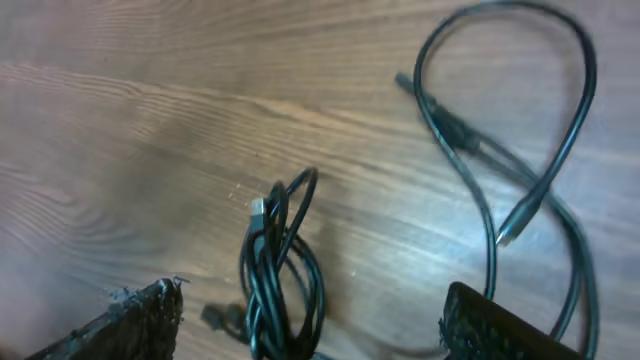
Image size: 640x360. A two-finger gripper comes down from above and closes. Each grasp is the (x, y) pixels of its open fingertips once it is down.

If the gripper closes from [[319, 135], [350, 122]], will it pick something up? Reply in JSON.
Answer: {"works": false, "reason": "misses"}

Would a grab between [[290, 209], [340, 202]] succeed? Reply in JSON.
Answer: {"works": true}

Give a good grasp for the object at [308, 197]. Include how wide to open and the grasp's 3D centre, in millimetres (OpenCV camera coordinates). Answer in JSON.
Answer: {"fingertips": [[296, 200], [328, 190]], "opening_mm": 27, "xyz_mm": [-4, 13, 246]}

